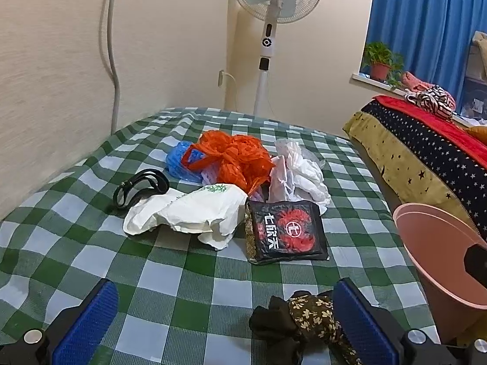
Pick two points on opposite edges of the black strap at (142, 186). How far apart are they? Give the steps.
Actual size: about 6.7 cm
Edge pixels: (112, 200), (166, 176)
Apparent size = sqrt((166 - 112)^2 + (200 - 176)^2) = 59 px
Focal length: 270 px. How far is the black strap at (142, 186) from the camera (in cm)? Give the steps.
Depth = focal length * actual size / apparent size = 270 * 6.7 / 59 = 30.7 cm
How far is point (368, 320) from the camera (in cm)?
7.3
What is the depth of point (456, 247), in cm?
37.7
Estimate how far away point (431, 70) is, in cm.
163.8
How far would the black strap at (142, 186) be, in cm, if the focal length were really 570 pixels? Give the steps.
Depth = focal length * actual size / apparent size = 570 * 6.7 / 59 = 64.7 cm
